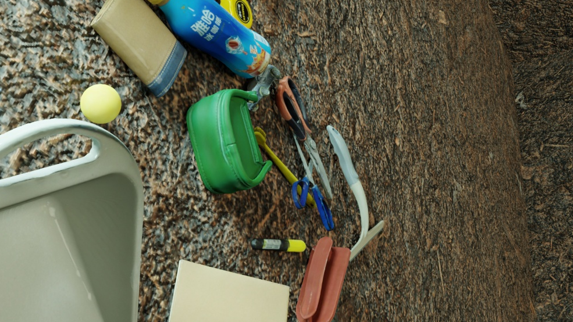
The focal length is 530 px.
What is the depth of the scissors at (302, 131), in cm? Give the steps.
Opposite edges: (282, 78), (330, 199)
Physical size across the line of sight ~ 21.2 cm
Size in pixels = sqrt((330 - 282)**2 + (199 - 78)**2) = 130 px
Distance = focal length * physical size / size in pixels = 530 * 21.2 / 130 = 86.4 cm
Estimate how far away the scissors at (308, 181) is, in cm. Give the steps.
Opposite edges: (314, 142), (325, 228)
Physical size across the line of sight ~ 13.9 cm
Size in pixels = sqrt((325 - 314)**2 + (228 - 142)**2) = 87 px
Distance = focal length * physical size / size in pixels = 530 * 13.9 / 87 = 84.7 cm
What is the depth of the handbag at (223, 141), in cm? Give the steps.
Opposite edges: (218, 91), (239, 190)
Physical size across the line of sight ~ 13.2 cm
Size in pixels = sqrt((239 - 218)**2 + (190 - 91)**2) = 101 px
Distance = focal length * physical size / size in pixels = 530 * 13.2 / 101 = 69.3 cm
